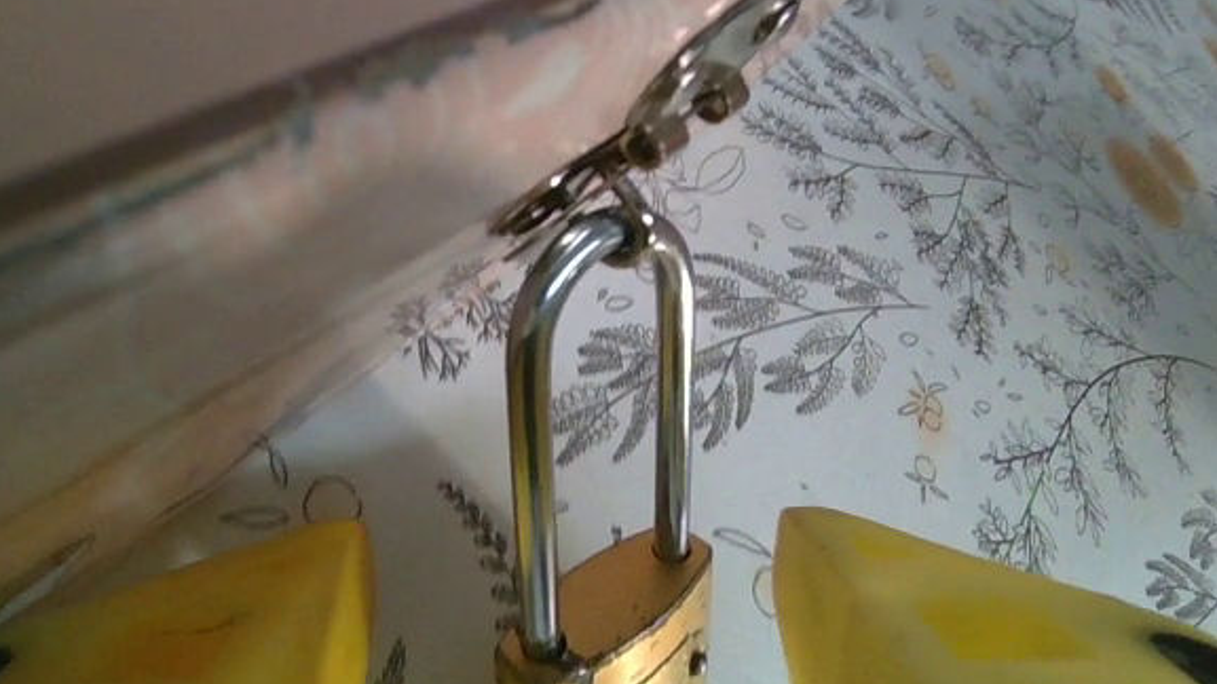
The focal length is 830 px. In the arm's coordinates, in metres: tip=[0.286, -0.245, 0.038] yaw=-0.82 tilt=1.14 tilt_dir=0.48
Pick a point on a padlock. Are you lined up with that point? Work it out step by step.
Padlock: at (605, 676)
Going straight down, the gripper lands at: (487, 598)
Offset right in the picture ≈ 0.004 m
Offset up in the picture ≈ -0.012 m
Picture right, in the arm's axes = (cos(yaw), sin(yaw)) = (cos(-0.82), sin(-0.82)) = (0.682, -0.731)
Picture up, in the arm's axes = (-sin(yaw), cos(yaw)) = (0.731, 0.682)
Move = offset right × picture right + offset up × picture up = 0.004 × (0.682, -0.731) + (-0.012) × (0.731, 0.682) = (-0.006, -0.011) m
Target = tip + move = (0.286, -0.245) + (-0.006, -0.011) = (0.280, -0.256) m
Distance to move = √((-0.006)² + (-0.011)²) = 0.013 m
Lined up (within 0.02 m)? 0.013 < 0.02, so yes
